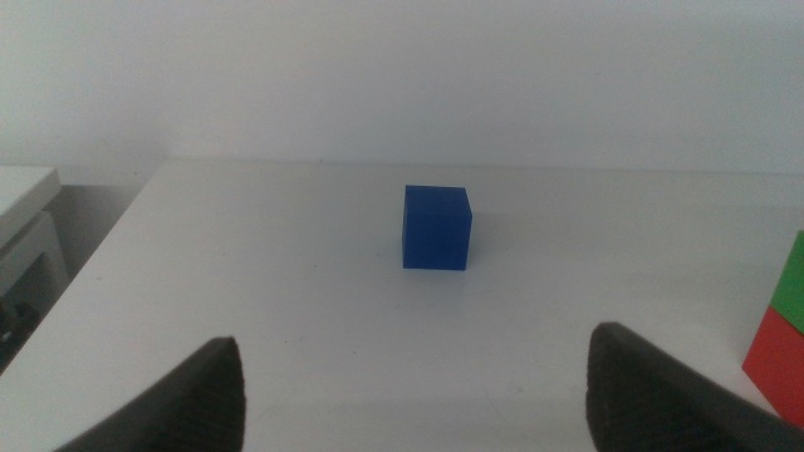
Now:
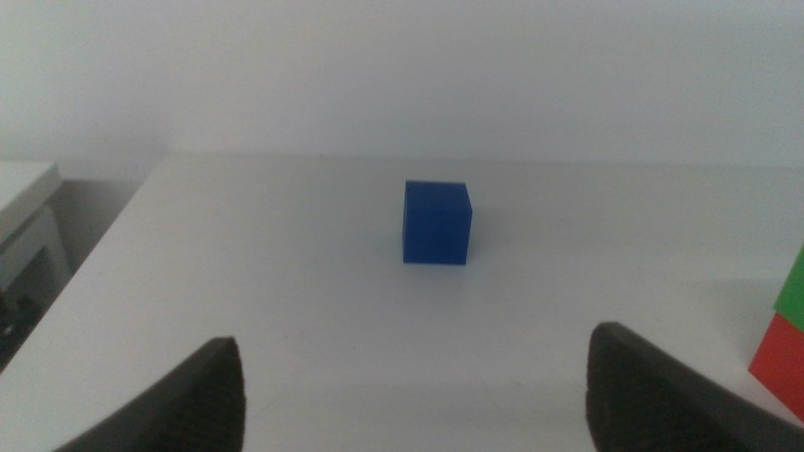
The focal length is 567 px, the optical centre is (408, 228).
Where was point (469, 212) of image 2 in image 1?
[469, 217]
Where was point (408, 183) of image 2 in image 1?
[408, 188]
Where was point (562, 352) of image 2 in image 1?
[562, 356]
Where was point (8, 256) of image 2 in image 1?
[6, 262]
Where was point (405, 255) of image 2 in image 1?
[404, 260]
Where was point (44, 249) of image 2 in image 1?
[43, 255]
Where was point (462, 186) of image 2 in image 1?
[462, 191]
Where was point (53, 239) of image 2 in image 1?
[52, 244]
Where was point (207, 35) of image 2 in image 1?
[207, 41]
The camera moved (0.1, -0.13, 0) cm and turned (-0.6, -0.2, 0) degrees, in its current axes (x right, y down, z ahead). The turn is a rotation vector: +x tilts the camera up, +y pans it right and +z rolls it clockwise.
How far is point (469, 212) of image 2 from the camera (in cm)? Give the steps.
In image 1: (469, 217)
Lens distortion: small
Corrected for the turn = (469, 217) rotated by (0.6, 0.2, 0) degrees = (471, 211)
Disparity in x = 471 - 469 = 2 px, too small to triangulate
Estimated depth ~ 43.6 cm
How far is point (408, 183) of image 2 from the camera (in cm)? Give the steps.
In image 1: (408, 188)
Lens distortion: small
Corrected for the turn = (408, 188) rotated by (0.6, 0.2, 0) degrees = (410, 182)
Disparity in x = 410 - 408 = 2 px, too small to triangulate
Estimated depth ~ 48.0 cm
